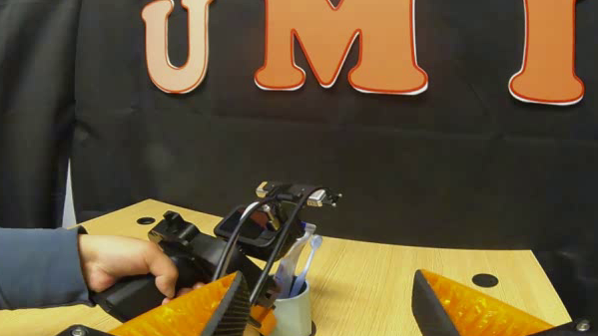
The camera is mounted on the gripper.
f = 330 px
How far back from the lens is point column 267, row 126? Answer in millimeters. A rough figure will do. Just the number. 665
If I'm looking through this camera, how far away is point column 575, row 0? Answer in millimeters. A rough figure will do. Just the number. 312
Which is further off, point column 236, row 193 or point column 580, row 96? point column 236, row 193
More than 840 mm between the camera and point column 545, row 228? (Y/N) N
